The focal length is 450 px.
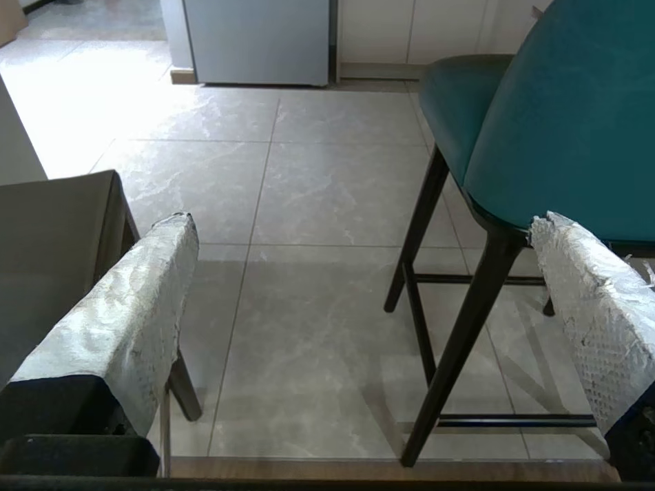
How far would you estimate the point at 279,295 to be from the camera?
1.118 m

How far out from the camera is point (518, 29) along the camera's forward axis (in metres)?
1.812

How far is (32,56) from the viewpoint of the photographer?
7.775 ft

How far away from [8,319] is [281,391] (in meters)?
0.657

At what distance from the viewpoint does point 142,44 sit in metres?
2.525

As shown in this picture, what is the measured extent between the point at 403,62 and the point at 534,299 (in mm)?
1429

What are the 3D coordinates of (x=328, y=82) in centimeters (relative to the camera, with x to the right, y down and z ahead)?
(0.3, -77.2, 213.7)

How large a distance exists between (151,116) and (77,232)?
5.321 feet

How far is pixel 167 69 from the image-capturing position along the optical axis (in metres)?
2.248

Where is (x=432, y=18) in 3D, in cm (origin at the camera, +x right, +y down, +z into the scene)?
(46.8, -101.0, 199.6)

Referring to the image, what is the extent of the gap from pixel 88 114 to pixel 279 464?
5.472 feet

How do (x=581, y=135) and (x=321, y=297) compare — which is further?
(x=321, y=297)

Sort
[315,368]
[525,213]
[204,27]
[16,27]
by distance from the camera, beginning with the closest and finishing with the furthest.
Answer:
[525,213] → [315,368] → [204,27] → [16,27]

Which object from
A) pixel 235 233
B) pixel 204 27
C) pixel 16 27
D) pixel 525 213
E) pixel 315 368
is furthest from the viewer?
pixel 16 27

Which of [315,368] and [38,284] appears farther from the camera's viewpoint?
[315,368]

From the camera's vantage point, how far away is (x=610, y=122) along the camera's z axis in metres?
0.353

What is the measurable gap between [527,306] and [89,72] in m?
2.233

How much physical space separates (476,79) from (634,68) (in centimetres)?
28.9

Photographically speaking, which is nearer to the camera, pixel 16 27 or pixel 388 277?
pixel 388 277

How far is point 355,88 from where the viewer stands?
2098mm

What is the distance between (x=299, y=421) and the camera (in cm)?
87.2

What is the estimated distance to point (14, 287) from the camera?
35.4 cm

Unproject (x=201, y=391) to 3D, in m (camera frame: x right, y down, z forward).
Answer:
(-0.259, 0.300, 0.915)
